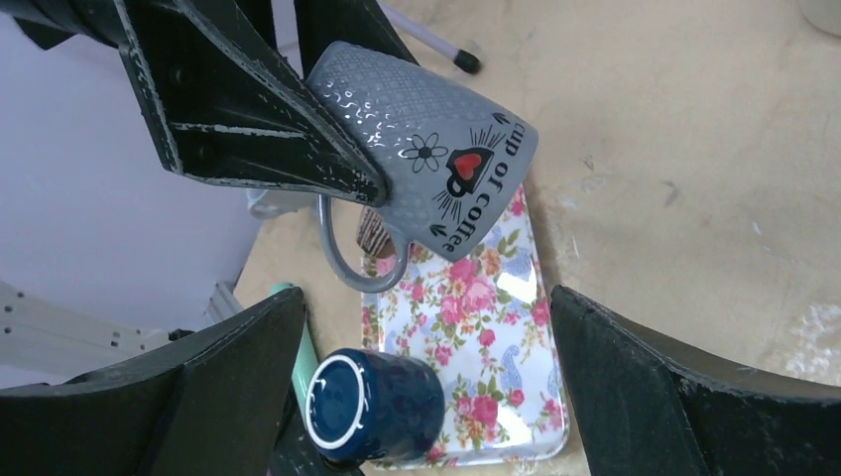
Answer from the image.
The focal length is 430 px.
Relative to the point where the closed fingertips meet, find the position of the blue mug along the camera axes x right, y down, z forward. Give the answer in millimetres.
-37, 86, 169
